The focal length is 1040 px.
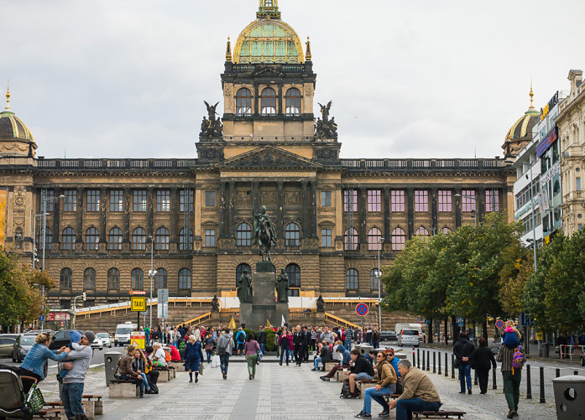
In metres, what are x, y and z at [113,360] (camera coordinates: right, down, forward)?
(-6.13, 5.17, 35.85)

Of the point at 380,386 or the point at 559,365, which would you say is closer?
the point at 380,386

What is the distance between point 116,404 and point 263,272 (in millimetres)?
41638

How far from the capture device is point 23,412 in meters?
19.2

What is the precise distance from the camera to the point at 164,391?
117 feet

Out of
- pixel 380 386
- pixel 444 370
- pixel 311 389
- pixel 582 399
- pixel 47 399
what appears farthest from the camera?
pixel 444 370

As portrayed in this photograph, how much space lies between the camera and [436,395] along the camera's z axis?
2050 centimetres

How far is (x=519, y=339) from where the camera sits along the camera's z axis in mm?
28002

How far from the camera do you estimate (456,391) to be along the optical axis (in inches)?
1361

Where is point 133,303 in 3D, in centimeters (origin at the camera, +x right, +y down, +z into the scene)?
(-871, 511, 5734)

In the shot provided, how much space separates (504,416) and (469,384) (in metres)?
8.04

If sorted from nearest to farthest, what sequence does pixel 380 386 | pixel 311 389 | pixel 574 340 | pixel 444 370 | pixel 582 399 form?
pixel 582 399, pixel 380 386, pixel 311 389, pixel 444 370, pixel 574 340

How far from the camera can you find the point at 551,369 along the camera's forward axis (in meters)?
51.5

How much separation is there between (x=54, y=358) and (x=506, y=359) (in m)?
11.4

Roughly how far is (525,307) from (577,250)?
19.4 ft

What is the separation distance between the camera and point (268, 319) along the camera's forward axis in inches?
2779

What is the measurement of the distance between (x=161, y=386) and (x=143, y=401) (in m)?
7.84

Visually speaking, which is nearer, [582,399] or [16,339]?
[582,399]

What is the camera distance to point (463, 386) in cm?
3335

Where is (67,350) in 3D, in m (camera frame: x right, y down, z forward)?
(-4.56, 2.86, 21.18)

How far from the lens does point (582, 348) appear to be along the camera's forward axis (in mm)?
59515

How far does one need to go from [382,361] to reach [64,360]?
8.24 m

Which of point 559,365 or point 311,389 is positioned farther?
point 559,365
